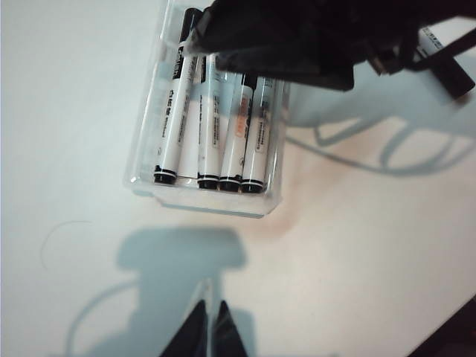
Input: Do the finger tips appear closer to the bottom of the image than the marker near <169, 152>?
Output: yes
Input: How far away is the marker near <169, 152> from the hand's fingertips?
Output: approximately 0.16 m
